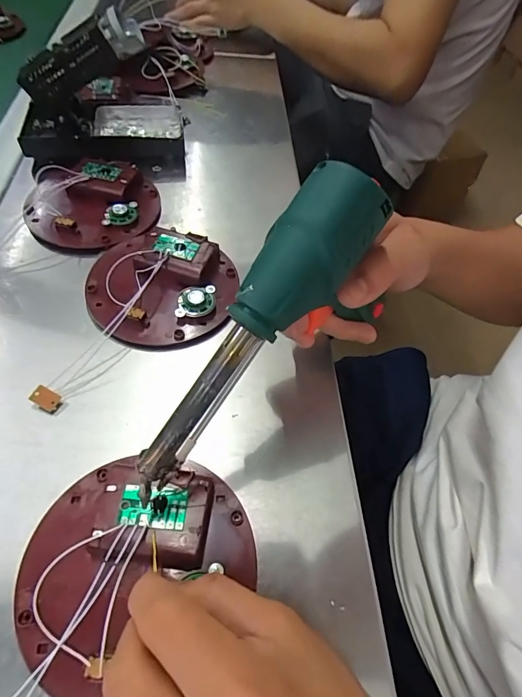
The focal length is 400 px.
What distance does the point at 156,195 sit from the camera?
0.40 meters

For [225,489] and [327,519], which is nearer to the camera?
[225,489]

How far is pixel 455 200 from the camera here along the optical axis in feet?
5.14

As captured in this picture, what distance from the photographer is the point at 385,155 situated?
836 millimetres

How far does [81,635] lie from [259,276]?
0.612 feet

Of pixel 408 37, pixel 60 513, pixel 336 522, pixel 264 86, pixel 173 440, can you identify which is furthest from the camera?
pixel 264 86

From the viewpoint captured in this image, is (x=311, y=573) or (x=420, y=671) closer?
(x=420, y=671)

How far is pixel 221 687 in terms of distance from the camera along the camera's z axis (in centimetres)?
12.4

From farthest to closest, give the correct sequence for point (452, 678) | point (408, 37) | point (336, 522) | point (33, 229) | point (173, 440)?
point (408, 37) → point (336, 522) → point (33, 229) → point (452, 678) → point (173, 440)

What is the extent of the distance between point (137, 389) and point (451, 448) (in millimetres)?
253

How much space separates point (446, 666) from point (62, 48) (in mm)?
602

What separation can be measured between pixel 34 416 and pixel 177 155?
317 millimetres

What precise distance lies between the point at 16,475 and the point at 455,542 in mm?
293

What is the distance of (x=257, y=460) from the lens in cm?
35.5

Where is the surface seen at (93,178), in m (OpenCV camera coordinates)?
(-0.159, -0.162, 0.381)

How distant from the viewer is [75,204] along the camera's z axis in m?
0.39

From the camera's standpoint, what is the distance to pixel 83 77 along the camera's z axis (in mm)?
399

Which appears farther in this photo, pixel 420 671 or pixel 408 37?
pixel 408 37

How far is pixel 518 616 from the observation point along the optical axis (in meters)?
0.22

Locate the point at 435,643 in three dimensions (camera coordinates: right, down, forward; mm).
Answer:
(124, 209, 285)

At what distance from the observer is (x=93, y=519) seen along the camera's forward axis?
22.4 cm

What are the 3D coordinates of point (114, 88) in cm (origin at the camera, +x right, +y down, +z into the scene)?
(-17.9, -31.8, 49.0)

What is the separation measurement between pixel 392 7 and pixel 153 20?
32.7cm
